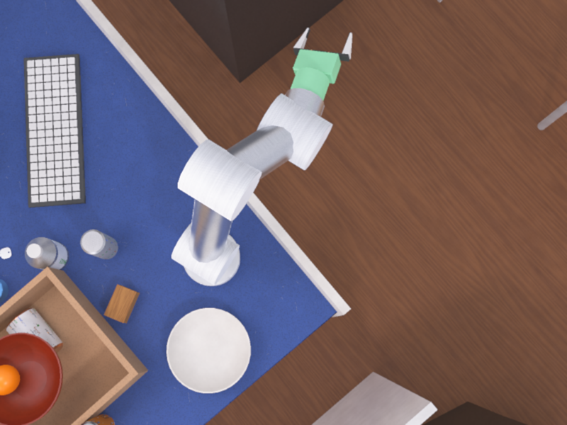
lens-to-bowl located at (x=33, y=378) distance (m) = 1.66
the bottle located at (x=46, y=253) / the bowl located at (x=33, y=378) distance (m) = 0.27
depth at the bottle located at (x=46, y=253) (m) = 1.65
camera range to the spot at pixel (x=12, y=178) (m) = 1.80
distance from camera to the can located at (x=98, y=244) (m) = 1.64
